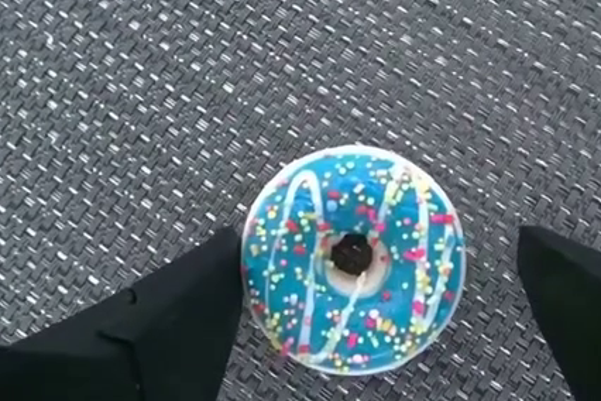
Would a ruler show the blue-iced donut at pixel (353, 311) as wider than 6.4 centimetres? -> no
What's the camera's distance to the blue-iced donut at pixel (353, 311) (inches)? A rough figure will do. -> Roughly 4 inches from the viewpoint.
